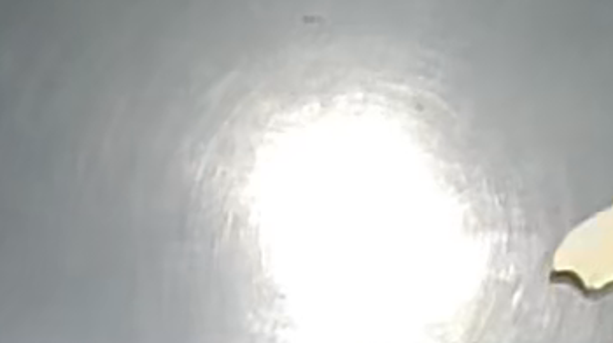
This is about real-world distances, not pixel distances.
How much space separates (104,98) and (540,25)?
0.587 feet

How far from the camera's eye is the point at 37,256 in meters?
0.394

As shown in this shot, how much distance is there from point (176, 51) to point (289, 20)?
0.049 m

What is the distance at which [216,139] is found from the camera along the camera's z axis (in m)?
0.429

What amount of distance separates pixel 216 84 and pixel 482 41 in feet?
0.369

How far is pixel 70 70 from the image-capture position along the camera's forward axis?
428mm

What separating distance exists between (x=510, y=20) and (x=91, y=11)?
0.169 metres

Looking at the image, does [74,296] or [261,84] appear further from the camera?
[261,84]

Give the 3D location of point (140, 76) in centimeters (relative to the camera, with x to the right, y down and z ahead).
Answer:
(-6.2, -3.6, 43.4)

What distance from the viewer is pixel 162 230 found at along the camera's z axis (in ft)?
1.347

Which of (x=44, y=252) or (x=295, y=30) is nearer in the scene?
(x=44, y=252)

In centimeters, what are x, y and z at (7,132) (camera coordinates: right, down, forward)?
(-10.6, -1.4, 41.2)

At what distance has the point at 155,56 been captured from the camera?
0.439 metres

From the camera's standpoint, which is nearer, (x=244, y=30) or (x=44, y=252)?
(x=44, y=252)

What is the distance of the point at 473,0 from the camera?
0.473m

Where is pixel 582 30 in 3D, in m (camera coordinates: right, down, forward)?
(0.113, -0.058, 0.467)

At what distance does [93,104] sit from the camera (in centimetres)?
42.3

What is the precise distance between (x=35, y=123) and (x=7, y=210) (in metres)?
0.036

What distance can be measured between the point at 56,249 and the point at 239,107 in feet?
0.290

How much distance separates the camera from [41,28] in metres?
0.435

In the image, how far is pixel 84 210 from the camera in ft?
1.324
